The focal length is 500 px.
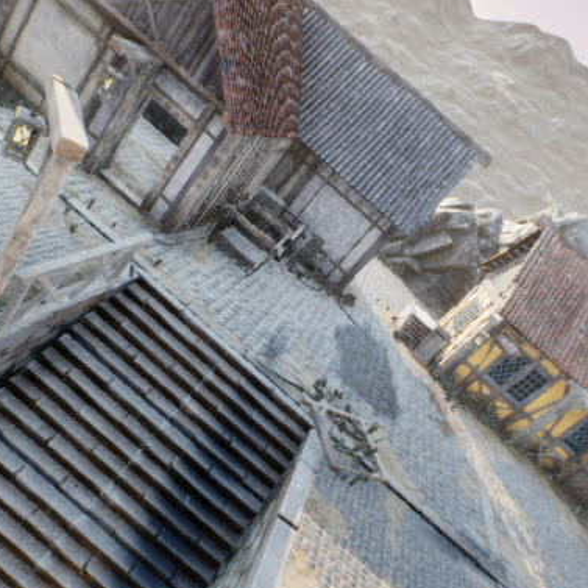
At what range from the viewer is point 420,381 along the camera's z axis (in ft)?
50.1

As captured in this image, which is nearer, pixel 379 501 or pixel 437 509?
pixel 379 501

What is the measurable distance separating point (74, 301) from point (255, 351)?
3820 millimetres

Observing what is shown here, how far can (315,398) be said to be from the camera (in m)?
10.1

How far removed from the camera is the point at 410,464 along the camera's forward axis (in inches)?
431

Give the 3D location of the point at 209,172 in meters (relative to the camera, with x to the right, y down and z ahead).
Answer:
(-1.81, -2.60, 10.70)

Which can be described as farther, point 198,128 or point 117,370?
point 198,128

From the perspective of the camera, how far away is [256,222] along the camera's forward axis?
14908 mm

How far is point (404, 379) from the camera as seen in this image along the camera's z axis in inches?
570

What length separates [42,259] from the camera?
26.0 feet

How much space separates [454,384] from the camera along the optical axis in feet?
53.7

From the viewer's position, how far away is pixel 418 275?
2450 cm

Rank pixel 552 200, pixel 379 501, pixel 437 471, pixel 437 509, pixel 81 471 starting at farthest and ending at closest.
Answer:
pixel 552 200, pixel 437 471, pixel 437 509, pixel 379 501, pixel 81 471

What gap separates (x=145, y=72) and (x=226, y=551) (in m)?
9.11

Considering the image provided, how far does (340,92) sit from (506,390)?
10.8 metres

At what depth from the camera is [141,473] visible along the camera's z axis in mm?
8134

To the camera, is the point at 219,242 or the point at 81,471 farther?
the point at 219,242

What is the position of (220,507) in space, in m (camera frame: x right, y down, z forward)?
(-1.22, 3.56, 8.26)

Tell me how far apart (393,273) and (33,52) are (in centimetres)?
1727

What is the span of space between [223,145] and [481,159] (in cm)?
902

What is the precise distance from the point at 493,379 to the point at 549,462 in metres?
3.47

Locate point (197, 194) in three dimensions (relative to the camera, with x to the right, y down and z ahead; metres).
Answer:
(-2.11, -2.17, 10.90)

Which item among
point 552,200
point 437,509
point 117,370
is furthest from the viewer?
point 552,200
